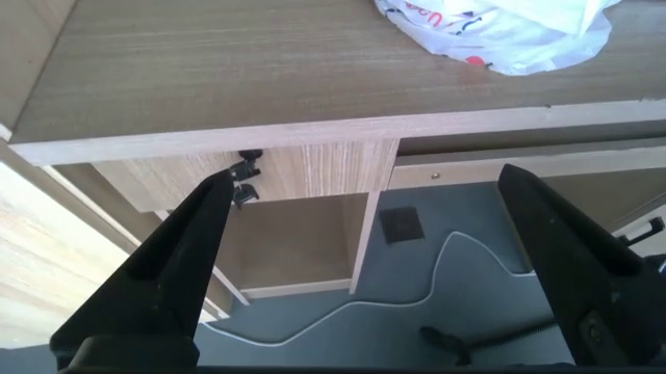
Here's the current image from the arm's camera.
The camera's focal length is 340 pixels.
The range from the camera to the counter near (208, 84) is 28.4 cm.
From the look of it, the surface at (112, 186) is 39.9 cm from the camera.
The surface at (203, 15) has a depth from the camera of 33.4 cm.
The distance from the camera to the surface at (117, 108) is 26.8 cm.
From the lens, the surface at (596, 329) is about 8.2 cm away.
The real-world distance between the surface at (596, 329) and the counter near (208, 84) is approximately 29.1 cm.
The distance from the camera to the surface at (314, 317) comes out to 91.1 cm.
